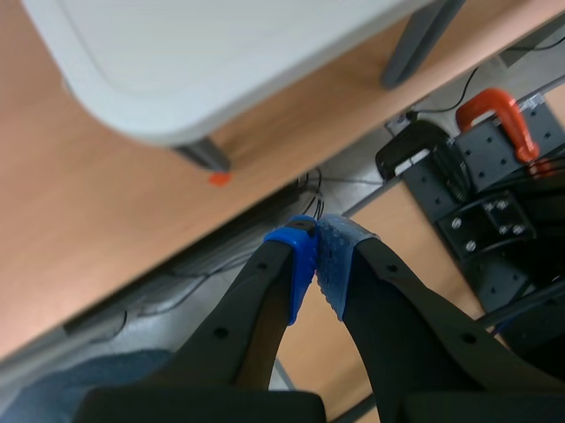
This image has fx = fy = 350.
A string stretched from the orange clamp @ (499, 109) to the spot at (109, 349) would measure 134 cm.
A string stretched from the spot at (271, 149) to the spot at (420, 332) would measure 38 cm.
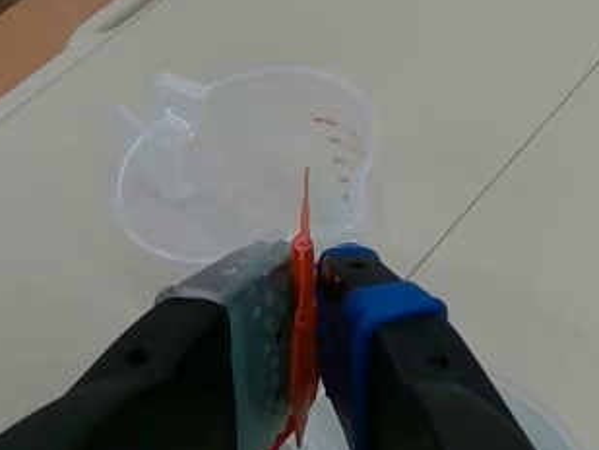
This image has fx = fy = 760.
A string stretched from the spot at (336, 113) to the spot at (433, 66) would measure 6 cm.
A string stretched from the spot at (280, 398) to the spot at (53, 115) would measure 36 cm.
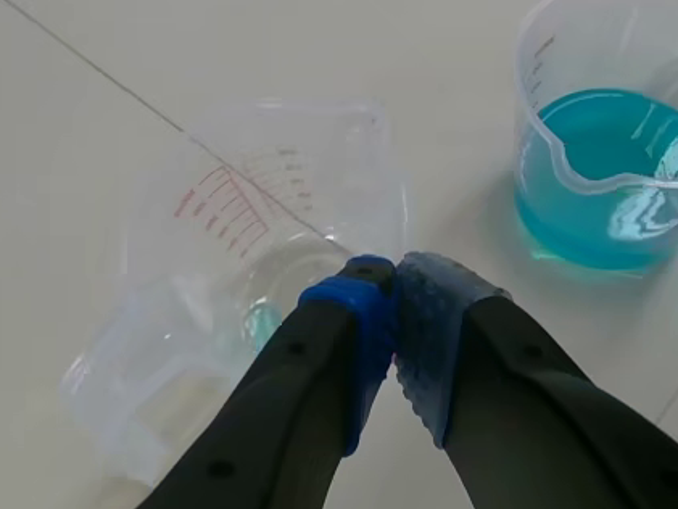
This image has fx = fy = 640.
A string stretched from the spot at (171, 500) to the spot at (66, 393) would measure 24 cm.
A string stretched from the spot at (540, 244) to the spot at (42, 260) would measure 24 cm.
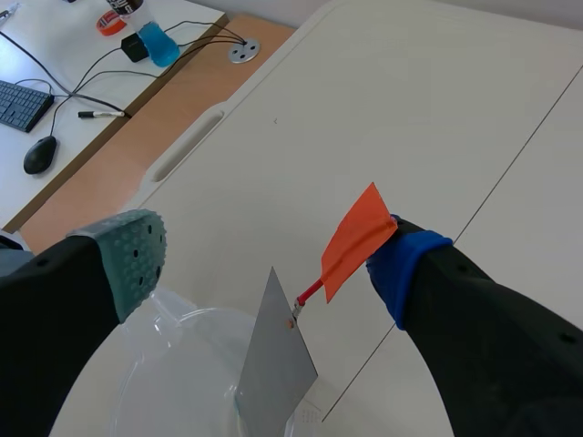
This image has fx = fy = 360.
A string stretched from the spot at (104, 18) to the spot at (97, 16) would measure 6 cm.
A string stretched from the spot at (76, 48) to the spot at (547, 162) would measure 120 cm.
